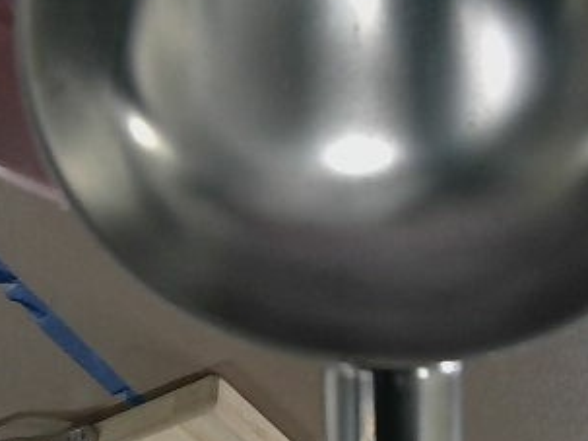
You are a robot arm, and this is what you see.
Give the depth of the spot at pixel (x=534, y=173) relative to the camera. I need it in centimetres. 12 centimetres
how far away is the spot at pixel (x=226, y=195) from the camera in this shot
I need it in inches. 5 inches
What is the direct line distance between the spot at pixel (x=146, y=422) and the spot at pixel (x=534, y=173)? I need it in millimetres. 279 millimetres
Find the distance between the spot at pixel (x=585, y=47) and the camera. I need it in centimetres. 12 centimetres
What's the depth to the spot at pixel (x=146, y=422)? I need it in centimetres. 36 centimetres
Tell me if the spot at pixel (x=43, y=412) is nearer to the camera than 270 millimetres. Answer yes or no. no
